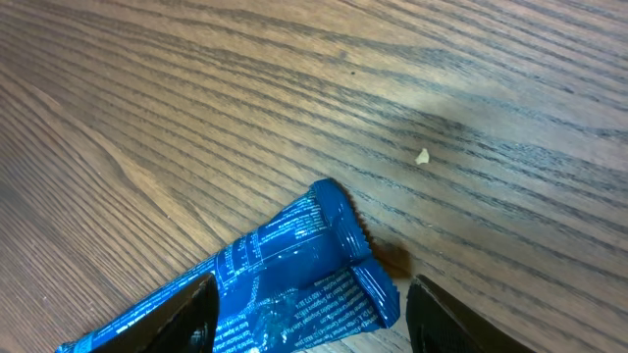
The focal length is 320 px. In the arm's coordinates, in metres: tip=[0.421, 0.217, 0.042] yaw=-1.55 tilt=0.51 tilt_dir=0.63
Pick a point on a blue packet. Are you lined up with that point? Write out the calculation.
Blue packet: at (308, 246)
Spot straight below the gripper: (332, 266)
Offset right in the image ≈ -0.011 m
Offset up in the image ≈ 0.006 m
Image right, in the arm's axes = (cos(yaw), sin(yaw)) = (cos(-1.55), sin(-1.55)) = (0.021, -1.000)
Image up, in the arm's axes = (-sin(yaw), cos(yaw)) = (1.000, 0.021)
Move = offset right · image right + offset up · image up = -0.011 · (0.021, -1.000) + 0.006 · (1.000, 0.021) = (0.006, 0.011) m
Goal = tip + move = (0.421, 0.217) + (0.006, 0.011) = (0.427, 0.228) m
Distance to move = √(0.006² + 0.011²) = 0.013 m
Lined up (within 0.02 m)? 0.013 < 0.02, so yes
